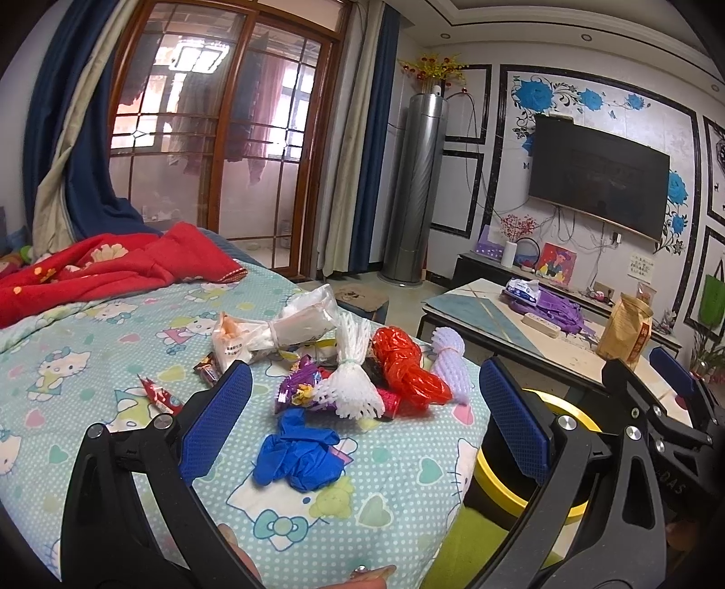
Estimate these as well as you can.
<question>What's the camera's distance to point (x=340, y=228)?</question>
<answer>around 214.5 centimetres</answer>
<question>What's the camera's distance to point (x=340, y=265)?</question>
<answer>around 227.3 centimetres</answer>
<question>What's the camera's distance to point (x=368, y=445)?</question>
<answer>around 22.8 centimetres</answer>
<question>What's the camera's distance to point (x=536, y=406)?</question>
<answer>around 7.2 centimetres</answer>
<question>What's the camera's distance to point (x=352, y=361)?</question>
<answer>around 28.3 centimetres</answer>
